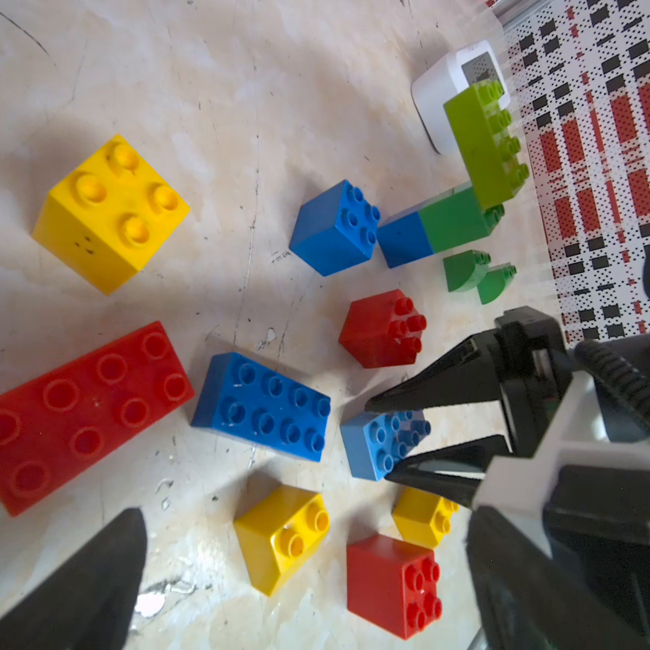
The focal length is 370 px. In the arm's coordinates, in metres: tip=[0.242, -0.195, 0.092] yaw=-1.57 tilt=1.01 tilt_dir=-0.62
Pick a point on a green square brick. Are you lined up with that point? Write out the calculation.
Green square brick: pixel (479, 123)
Where the gripper would land if lowered vertically: (174, 494)
Offset right in the image ≈ 0.114 m
Offset up in the image ≈ 0.182 m
Image right, in the arm's axes = (cos(yaw), sin(yaw)) = (cos(-1.57), sin(-1.57)) = (0.001, -1.000)
Image up, in the arm's axes = (-sin(yaw), cos(yaw)) = (1.000, 0.001)
Move = offset right × image right + offset up × image up = 0.114 × (0.001, -1.000) + 0.182 × (1.000, 0.001) = (0.182, -0.114) m
Goal = tip + move = (0.242, -0.195) + (0.182, -0.114) = (0.424, -0.309) m
Distance to move = √(0.182² + (-0.114)²) = 0.215 m
Lined up (within 0.02 m)? 0.215 ≥ 0.02, so no
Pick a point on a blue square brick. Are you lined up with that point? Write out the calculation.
Blue square brick: pixel (255, 404)
Where the gripper would land if lowered vertically: (174, 494)
Offset right in the image ≈ 0.024 m
Offset up in the image ≈ 0.035 m
Image right, in the arm's axes = (cos(yaw), sin(yaw)) = (cos(-1.57), sin(-1.57)) = (0.001, -1.000)
Image up, in the arm's axes = (-sin(yaw), cos(yaw)) = (1.000, 0.001)
Move = offset right × image right + offset up × image up = 0.024 × (0.001, -1.000) + 0.035 × (1.000, 0.001) = (0.035, -0.024) m
Goal = tip + move = (0.242, -0.195) + (0.035, -0.024) = (0.277, -0.219) m
Distance to move = √(0.035² + (-0.024)²) = 0.042 m
Lined up (within 0.02 m)? 0.042 ≥ 0.02, so no
